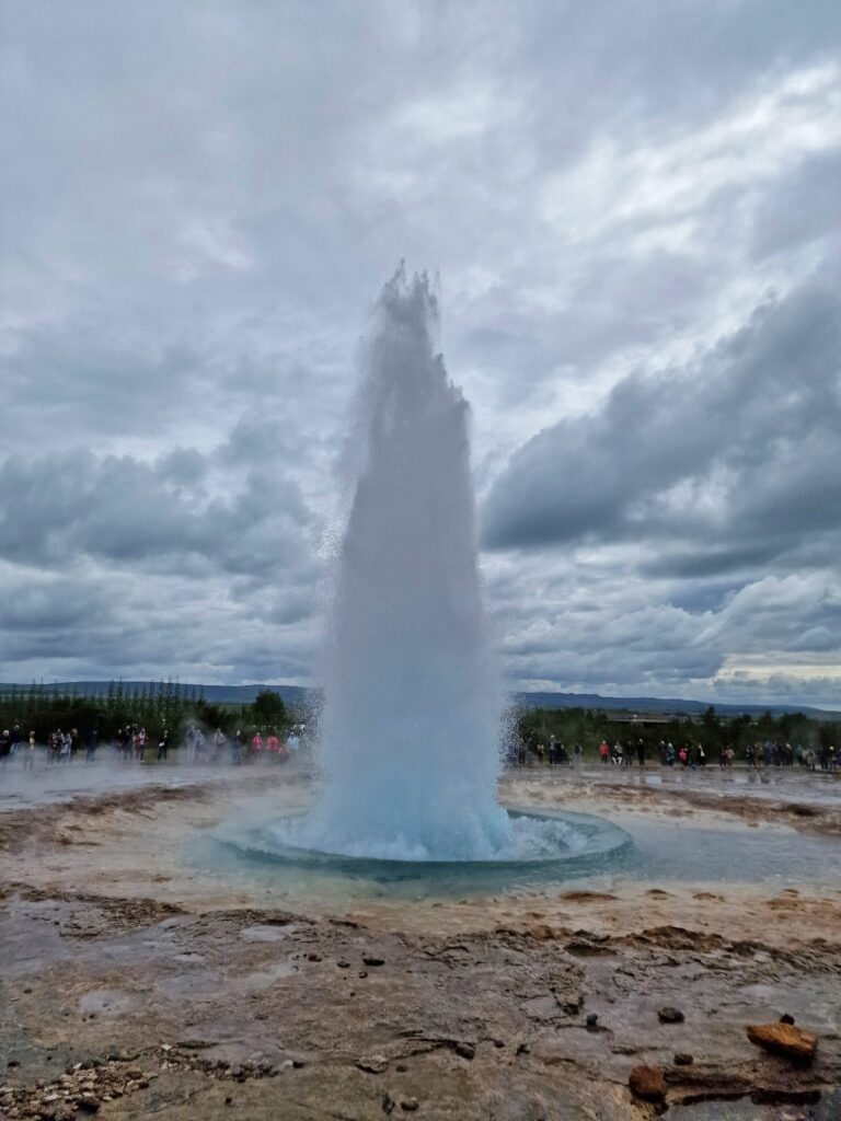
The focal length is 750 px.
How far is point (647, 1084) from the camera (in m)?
4.195
